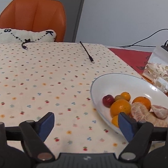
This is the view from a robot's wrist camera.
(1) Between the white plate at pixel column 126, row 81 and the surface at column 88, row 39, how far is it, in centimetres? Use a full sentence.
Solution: distance from the surface at column 88, row 39 to the white plate at pixel column 126, row 81 is roughly 137.1 centimetres
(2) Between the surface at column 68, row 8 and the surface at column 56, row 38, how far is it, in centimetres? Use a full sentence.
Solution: distance from the surface at column 56, row 38 to the surface at column 68, row 8 is roughly 100.5 centimetres
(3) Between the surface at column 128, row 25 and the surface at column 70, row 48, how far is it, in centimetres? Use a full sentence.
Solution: distance from the surface at column 70, row 48 to the surface at column 128, row 25 is roughly 77.6 centimetres
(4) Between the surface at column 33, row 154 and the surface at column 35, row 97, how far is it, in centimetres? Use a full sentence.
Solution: distance from the surface at column 35, row 97 to the surface at column 33, row 154 is roughly 22.4 centimetres
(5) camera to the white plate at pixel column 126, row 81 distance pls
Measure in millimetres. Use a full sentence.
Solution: The white plate at pixel column 126, row 81 sits 347 millimetres from the camera.
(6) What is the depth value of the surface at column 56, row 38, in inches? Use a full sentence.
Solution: The camera is separated from the surface at column 56, row 38 by 33.4 inches.
